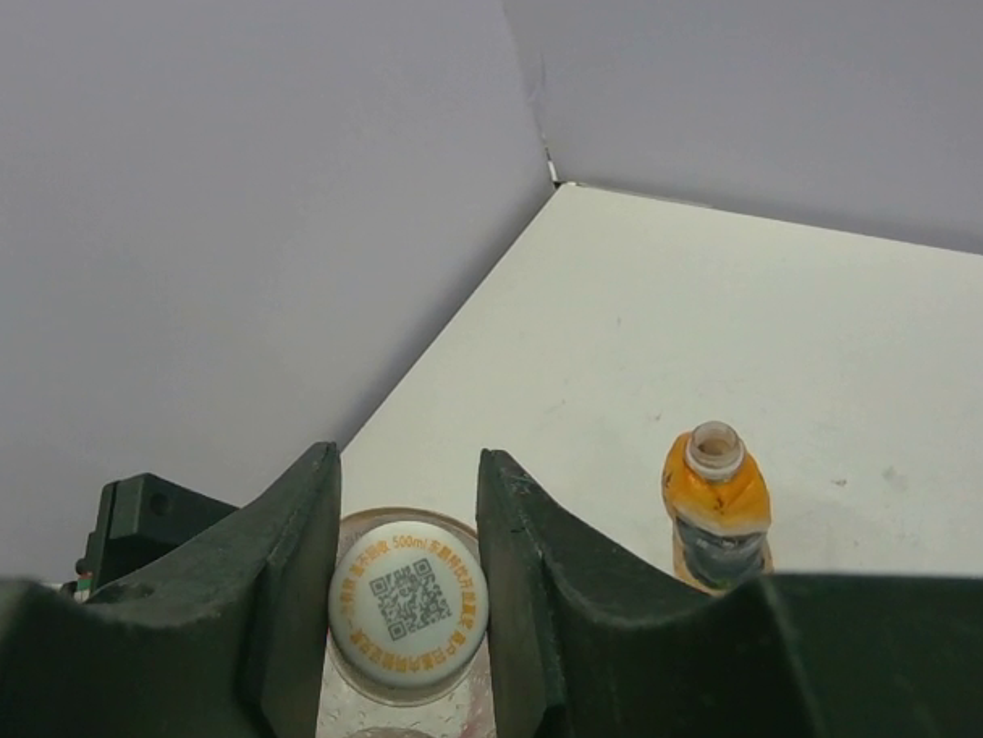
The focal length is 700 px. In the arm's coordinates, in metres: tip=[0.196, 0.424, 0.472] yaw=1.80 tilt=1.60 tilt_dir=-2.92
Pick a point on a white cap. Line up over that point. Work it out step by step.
White cap: at (409, 594)
Going straight down, the gripper lands: below the picture
Gap right in the picture ≈ 0.001 m
Gap up in the picture ≈ -0.031 m, after correcting for the viewing angle (in raw pixels, the point is above the landing spot)
Picture right, in the arm's axes = (cos(yaw), sin(yaw)) = (cos(1.80), sin(1.80)) = (-0.227, 0.974)
Picture up, in the arm's axes = (-sin(yaw), cos(yaw)) = (-0.974, -0.227)
Move = gap right × picture right + gap up × picture up = 0.001 × (-0.227, 0.974) + (-0.031) × (-0.974, -0.227) = (0.030, 0.008) m
Target = tip + move = (0.196, 0.424) + (0.030, 0.008) = (0.226, 0.432) m
Length of the move = √(0.030² + 0.008²) = 0.031 m
Lined up before moving (within 0.02 m)? 0.031 ≥ 0.02, so no
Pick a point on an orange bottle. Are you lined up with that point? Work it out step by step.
Orange bottle: at (715, 492)
Going straight down, the gripper lands: below the picture
Gap right in the picture ≈ 0.077 m
Gap up in the picture ≈ 0.133 m
Picture right, in the arm's axes = (cos(yaw), sin(yaw)) = (cos(1.80), sin(1.80)) = (-0.227, 0.974)
Picture up, in the arm's axes = (-sin(yaw), cos(yaw)) = (-0.974, -0.227)
Move = gap right × picture right + gap up × picture up = 0.077 × (-0.227, 0.974) + 0.133 × (-0.974, -0.227) = (-0.147, 0.045) m
Target = tip + move = (0.196, 0.424) + (-0.147, 0.045) = (0.049, 0.469) m
Length of the move = √((-0.147)² + 0.045²) = 0.154 m
Lined up (within 0.02 m)? 0.154 ≥ 0.02, so no
